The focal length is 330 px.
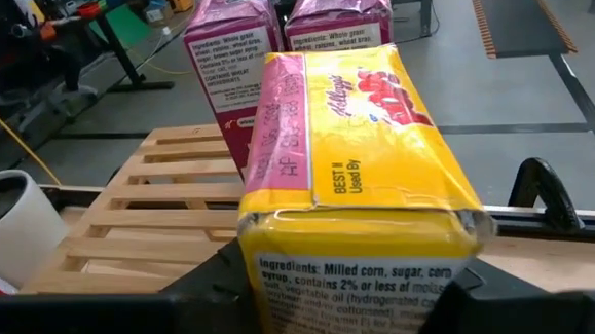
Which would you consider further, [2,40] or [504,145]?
[2,40]

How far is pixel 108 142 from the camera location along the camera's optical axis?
2476 millimetres

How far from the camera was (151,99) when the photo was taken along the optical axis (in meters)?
2.883

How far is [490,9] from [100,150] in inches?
135.36

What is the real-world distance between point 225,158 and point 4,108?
2.997m

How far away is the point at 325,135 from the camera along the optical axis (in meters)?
0.072

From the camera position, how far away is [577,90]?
186.8cm

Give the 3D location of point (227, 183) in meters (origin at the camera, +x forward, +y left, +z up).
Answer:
(0.260, 0.054, -0.013)

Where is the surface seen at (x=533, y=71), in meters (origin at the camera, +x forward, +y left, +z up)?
(2.093, -1.510, 0.611)

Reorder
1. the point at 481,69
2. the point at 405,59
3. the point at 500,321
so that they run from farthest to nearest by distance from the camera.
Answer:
1. the point at 405,59
2. the point at 481,69
3. the point at 500,321

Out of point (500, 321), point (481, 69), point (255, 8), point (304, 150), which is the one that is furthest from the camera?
point (481, 69)

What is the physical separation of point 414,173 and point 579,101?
2334 mm

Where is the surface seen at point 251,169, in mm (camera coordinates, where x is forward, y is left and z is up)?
(69, 9, 0)

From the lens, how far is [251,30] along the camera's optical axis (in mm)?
150

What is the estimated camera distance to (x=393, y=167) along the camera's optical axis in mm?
65

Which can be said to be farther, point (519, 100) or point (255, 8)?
point (519, 100)

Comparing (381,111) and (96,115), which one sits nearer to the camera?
(381,111)

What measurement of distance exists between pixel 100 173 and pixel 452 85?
93.52 inches

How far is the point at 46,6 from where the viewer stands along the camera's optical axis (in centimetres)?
218.9

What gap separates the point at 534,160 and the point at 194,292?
43.4 cm

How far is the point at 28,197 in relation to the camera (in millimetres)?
369

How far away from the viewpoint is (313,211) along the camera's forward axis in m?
0.059

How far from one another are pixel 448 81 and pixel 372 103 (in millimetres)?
2413
